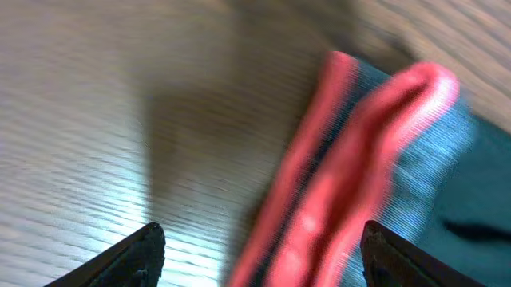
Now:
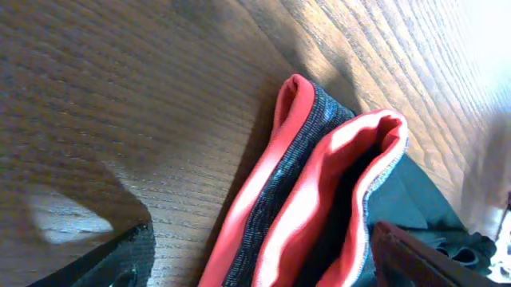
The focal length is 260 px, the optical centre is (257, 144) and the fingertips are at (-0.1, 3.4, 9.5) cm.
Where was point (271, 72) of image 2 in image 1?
[315, 54]
